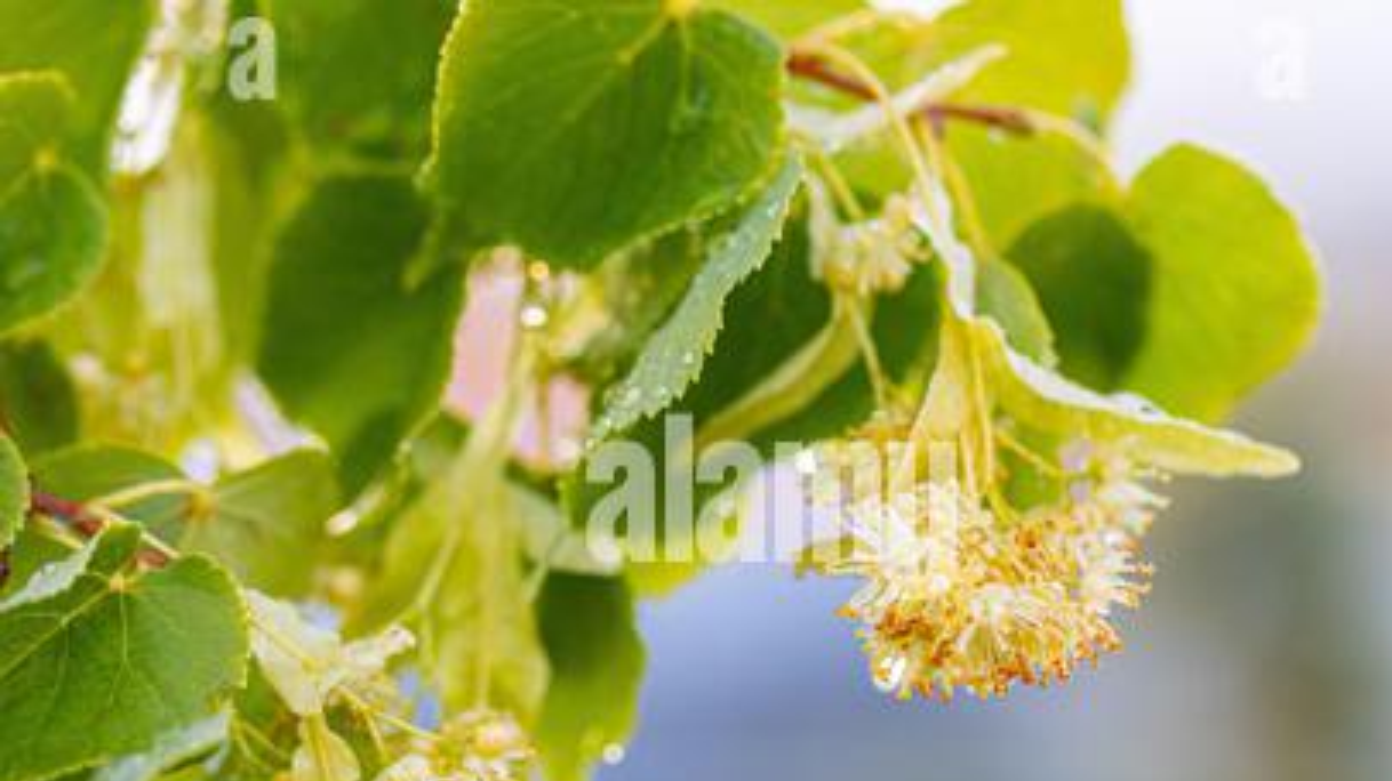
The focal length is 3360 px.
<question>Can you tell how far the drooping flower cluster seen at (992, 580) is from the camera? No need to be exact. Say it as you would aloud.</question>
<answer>Forty-five centimetres.</answer>
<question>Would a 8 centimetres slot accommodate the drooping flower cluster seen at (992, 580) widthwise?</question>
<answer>Yes.</answer>
